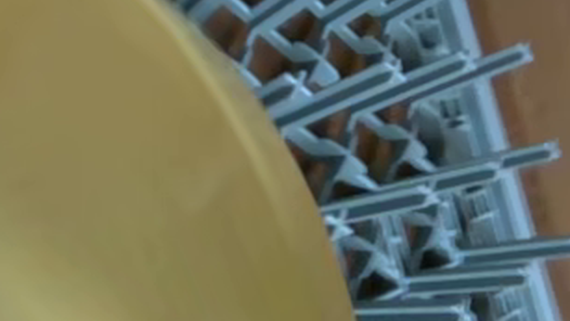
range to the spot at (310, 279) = 8.4 cm
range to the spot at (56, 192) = 13.0 cm
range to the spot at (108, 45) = 10.0 cm
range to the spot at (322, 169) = 32.2 cm
